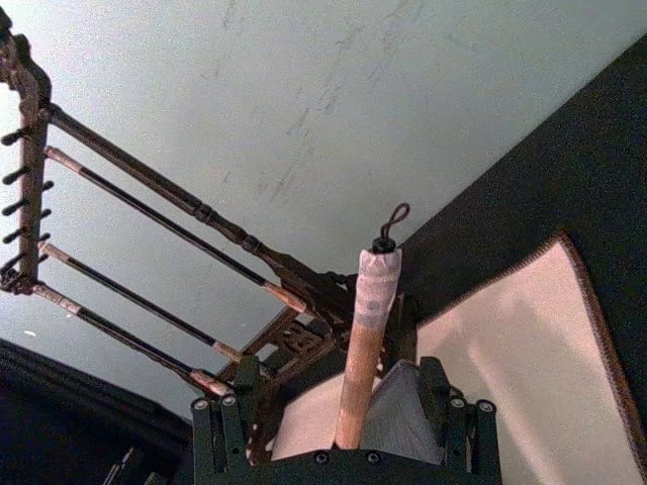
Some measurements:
### closer to camera: pixel x=409, y=204 or the pale handle?
pale handle

### How far is pixel x=429, y=348 from me, looking through this camera in inches? A rough figure will do.
12

### Next: pixel x=357, y=204 or pixel x=597, y=223, which is closer to the camera?
pixel x=597, y=223

